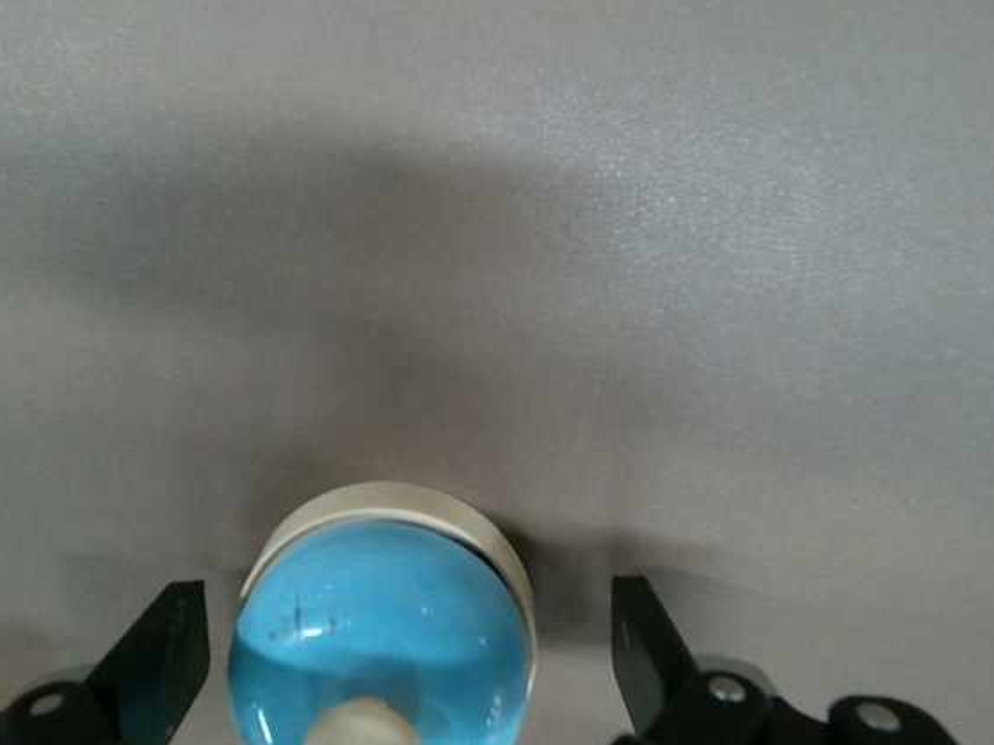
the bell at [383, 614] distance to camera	121 millimeters
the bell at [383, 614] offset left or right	left by 2 millimeters
